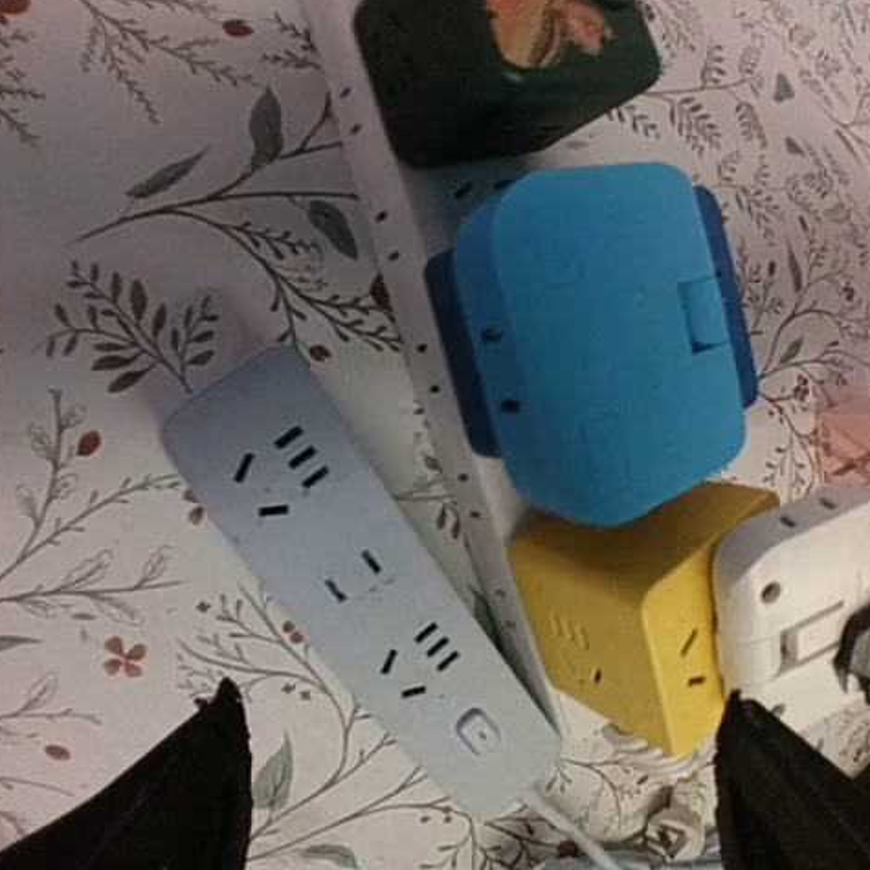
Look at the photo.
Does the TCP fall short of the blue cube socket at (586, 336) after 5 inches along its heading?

No.

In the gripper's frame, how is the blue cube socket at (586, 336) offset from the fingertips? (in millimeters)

Right: 20 millimeters / up: 51 millimeters / forward: 52 millimeters.

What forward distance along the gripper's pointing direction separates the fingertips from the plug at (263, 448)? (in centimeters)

7.2 centimeters.

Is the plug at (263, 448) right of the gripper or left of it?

Left.

